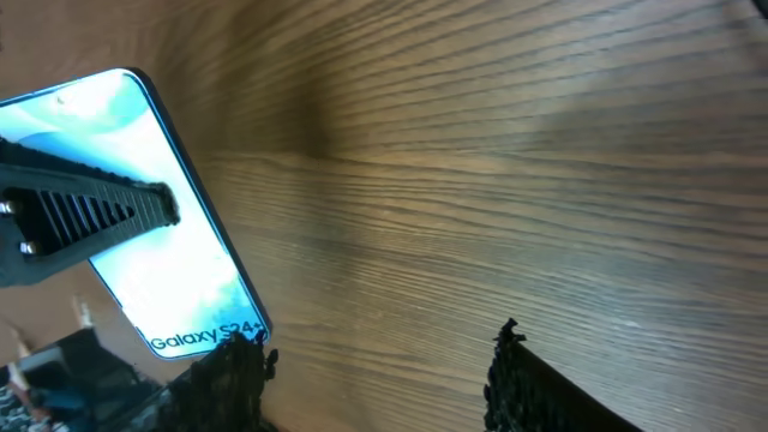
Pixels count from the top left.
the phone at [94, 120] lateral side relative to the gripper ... Left
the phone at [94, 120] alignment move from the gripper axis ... 123 mm to the left; 39 mm up
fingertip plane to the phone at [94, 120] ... 94 mm
